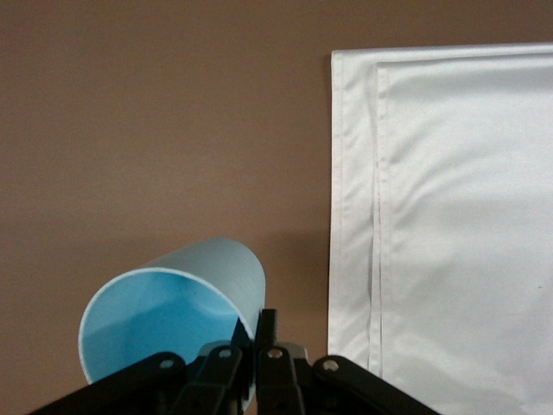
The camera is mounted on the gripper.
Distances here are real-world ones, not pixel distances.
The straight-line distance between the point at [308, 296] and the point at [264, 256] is 6.2 cm.
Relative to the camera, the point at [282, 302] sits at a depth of 35.6 cm.
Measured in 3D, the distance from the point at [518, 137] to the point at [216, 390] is 37.8 cm.
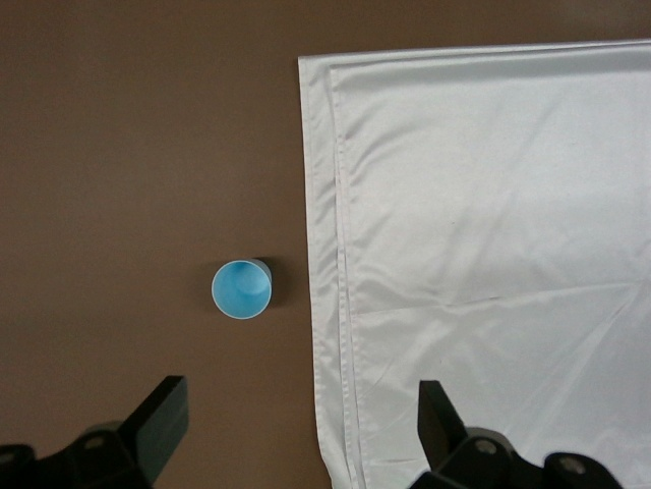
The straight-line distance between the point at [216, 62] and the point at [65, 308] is 42.2 cm.
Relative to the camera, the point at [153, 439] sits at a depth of 12.3 cm.
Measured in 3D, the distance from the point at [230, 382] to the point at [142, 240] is 25.0 cm.
